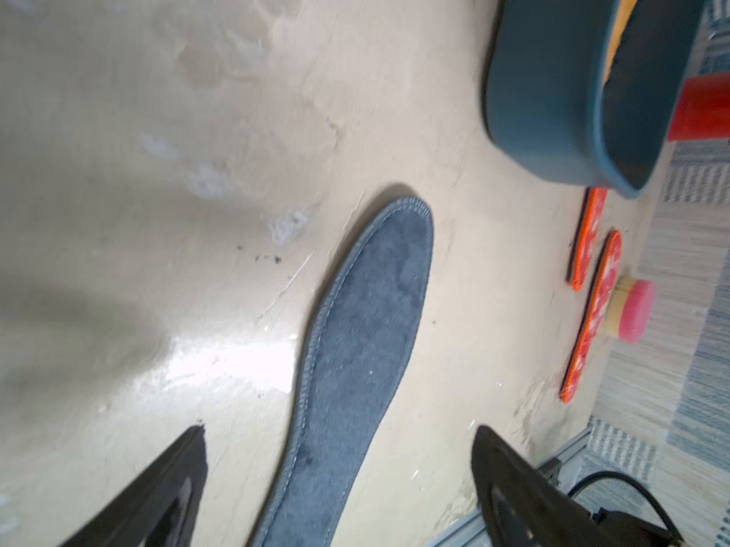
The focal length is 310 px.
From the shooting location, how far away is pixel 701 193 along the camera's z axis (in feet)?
1.974

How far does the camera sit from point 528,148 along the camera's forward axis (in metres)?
0.198

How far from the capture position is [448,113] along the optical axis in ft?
0.597

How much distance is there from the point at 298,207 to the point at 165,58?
6.5cm

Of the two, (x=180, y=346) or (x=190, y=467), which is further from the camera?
(x=180, y=346)

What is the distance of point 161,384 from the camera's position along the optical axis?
4.42 inches

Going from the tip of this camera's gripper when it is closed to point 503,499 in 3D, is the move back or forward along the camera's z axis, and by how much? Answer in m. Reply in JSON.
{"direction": "back", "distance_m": 0.017}

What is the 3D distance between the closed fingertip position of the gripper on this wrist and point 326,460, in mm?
96

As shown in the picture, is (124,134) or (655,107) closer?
(124,134)

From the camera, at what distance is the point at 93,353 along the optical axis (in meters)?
0.096

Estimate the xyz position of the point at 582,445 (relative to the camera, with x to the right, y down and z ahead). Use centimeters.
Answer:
(43.0, 32.0, 65.5)

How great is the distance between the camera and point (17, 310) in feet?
0.268

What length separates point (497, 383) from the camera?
315 mm

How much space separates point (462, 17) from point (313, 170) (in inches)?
4.94

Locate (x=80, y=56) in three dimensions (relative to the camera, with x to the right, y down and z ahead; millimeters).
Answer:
(-81, -58, 79)

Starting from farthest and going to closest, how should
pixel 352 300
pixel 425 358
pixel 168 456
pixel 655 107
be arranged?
pixel 655 107 → pixel 425 358 → pixel 352 300 → pixel 168 456

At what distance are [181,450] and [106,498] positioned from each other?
62 mm

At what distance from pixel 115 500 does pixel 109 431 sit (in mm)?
53

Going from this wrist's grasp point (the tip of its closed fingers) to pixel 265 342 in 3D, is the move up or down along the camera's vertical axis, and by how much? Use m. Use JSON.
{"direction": "up", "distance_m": 0.019}

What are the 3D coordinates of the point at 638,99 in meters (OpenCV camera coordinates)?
(0.215, -0.129, 0.256)

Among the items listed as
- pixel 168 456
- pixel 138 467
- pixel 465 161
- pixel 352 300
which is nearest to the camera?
pixel 168 456

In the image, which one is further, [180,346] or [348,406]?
[348,406]

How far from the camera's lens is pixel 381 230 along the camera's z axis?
0.532 ft

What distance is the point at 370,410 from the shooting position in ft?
0.625

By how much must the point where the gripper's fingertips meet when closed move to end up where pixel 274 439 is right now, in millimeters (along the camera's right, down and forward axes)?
(-38, 30, 56)

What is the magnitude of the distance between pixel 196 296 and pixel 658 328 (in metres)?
0.806
